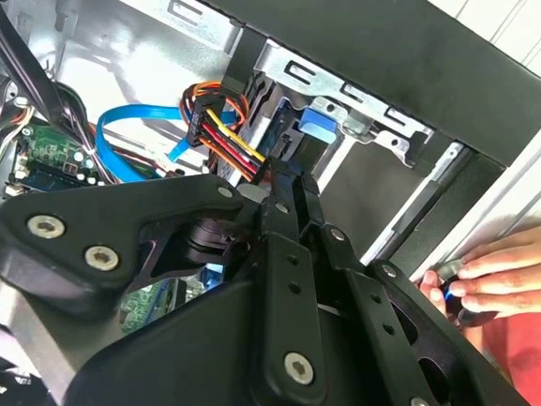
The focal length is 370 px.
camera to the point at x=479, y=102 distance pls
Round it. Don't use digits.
Fifteen centimetres.

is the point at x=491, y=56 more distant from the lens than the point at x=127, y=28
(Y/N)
N.

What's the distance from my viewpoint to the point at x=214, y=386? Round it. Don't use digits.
Six centimetres.

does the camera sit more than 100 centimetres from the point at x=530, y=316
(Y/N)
N.

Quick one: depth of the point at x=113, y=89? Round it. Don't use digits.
Thirty centimetres.

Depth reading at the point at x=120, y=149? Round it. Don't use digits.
Thirty-three centimetres.

